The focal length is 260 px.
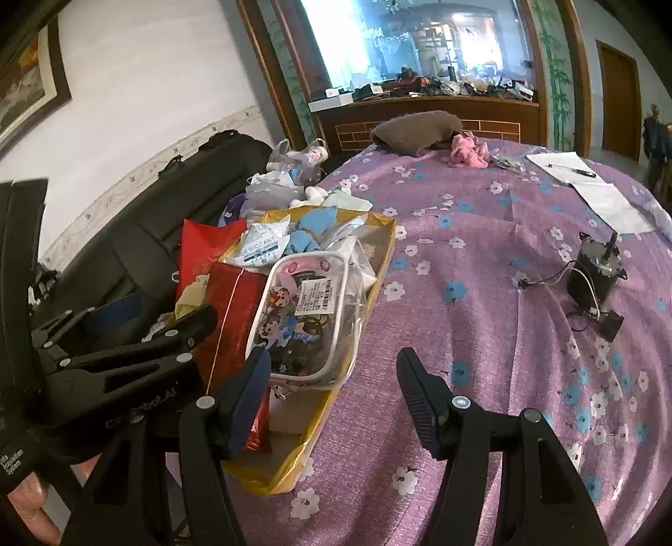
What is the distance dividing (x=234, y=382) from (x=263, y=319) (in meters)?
0.101

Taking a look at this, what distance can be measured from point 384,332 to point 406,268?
0.090 m

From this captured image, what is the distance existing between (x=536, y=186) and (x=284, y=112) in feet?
5.038

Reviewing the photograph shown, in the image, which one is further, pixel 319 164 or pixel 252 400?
pixel 319 164

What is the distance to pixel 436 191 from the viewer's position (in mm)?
396

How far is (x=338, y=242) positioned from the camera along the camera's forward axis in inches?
9.74

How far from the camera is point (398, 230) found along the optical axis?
0.339 metres

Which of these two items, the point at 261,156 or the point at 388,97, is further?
the point at 261,156

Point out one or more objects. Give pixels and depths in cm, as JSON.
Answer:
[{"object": "purple flowered cloth", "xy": [483, 260], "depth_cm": 26.4}]

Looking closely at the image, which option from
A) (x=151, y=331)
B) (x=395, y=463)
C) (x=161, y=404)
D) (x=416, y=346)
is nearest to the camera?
(x=161, y=404)

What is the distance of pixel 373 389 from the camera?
0.654 feet

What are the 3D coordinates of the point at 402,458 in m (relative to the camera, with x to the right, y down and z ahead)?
(0.049, 0.123, 0.149)

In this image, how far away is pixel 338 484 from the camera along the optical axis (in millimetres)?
147

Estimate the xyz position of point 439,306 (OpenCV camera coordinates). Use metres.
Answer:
(0.104, 0.021, 0.239)

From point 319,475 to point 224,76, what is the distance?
1.914 meters

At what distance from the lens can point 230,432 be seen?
0.066m

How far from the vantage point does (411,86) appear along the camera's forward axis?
3.125 ft

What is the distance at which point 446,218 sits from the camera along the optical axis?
1.059 feet
